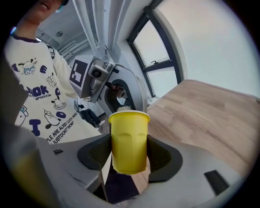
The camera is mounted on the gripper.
Input: The yellow cup at pixel (128,140) is how far from the camera? (Unit: cm)
Output: 7 cm
Input: Is the point at (78,124) nearer to the camera than the point at (160,103), or the other way round?
Output: The point at (78,124)
Input: Give me the depth of the point at (151,75). (Unit: cm)
Output: 126 cm
